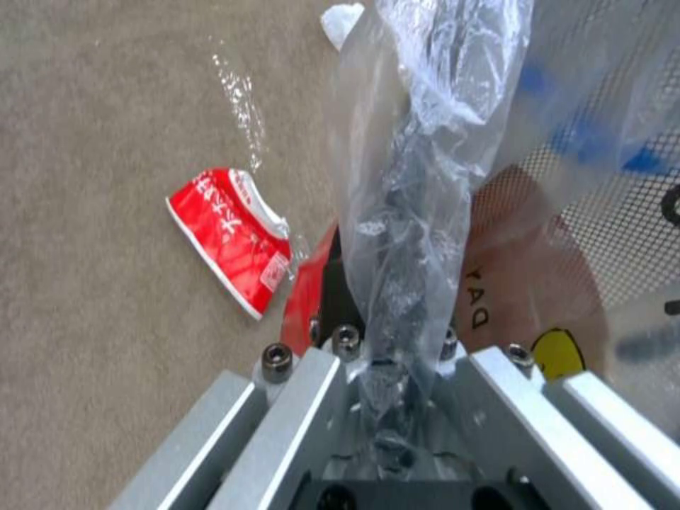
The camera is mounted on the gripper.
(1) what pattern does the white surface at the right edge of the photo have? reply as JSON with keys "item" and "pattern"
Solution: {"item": "white surface at right edge", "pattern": "mesh grid"}
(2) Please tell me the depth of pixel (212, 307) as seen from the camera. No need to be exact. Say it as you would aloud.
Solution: Forty-five centimetres.
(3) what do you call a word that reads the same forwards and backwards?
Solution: a palindrome
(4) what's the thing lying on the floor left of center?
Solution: It's a crumpled red and white paper cup or wrapper with white lettering.
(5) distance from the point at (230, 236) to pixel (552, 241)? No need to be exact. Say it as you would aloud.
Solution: Thirty-six centimetres.
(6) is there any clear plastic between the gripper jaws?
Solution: yes, there is
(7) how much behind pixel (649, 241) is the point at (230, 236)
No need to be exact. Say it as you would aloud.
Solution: Twenty-seven centimetres.
